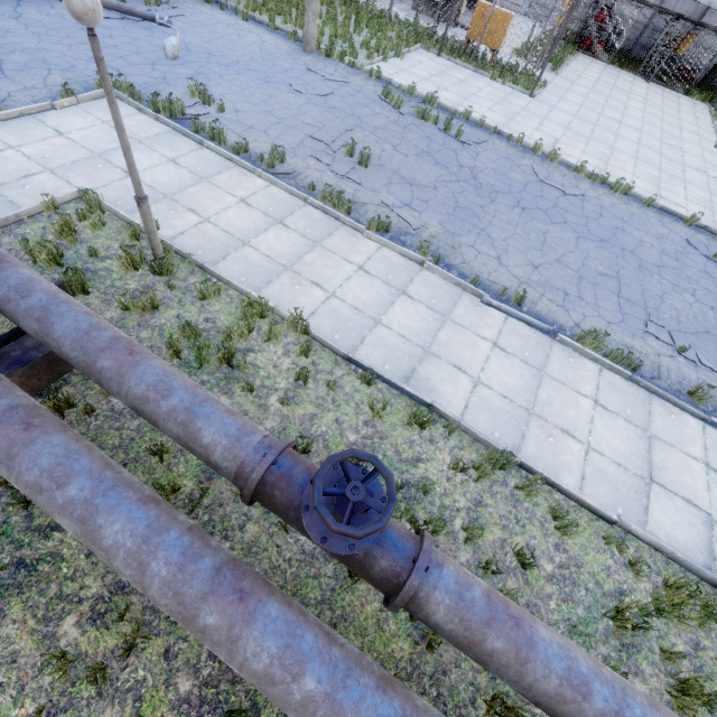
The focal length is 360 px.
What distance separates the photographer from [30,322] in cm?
379

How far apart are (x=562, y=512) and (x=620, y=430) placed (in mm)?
2135

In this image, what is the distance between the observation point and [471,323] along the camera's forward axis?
22.7 ft

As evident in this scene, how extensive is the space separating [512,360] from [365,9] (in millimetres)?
21362

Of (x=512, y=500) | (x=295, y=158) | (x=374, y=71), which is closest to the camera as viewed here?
(x=512, y=500)

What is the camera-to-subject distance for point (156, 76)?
10125 mm

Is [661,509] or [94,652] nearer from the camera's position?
[94,652]

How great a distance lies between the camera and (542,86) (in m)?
17.4

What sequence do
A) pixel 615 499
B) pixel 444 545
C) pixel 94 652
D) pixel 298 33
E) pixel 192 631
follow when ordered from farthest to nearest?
1. pixel 298 33
2. pixel 615 499
3. pixel 444 545
4. pixel 94 652
5. pixel 192 631

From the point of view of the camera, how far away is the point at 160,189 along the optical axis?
24.0 ft

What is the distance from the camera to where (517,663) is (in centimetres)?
289

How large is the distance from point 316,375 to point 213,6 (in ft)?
59.7

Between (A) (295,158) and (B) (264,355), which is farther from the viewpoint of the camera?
(A) (295,158)

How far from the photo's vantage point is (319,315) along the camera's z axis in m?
6.25

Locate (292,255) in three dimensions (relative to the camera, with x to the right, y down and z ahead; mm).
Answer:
(-1277, -1997, 6984)

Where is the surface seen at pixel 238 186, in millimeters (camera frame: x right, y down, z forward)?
(-2663, -3802, 7926)

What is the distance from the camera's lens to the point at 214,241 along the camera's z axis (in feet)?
22.2

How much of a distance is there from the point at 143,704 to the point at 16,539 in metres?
2.06

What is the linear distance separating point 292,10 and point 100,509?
22.3m

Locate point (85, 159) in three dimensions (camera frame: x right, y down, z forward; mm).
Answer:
(-5618, -4095, 7383)

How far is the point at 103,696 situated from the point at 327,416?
345cm

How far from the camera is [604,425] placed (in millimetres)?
6129

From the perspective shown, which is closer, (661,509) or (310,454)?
(310,454)
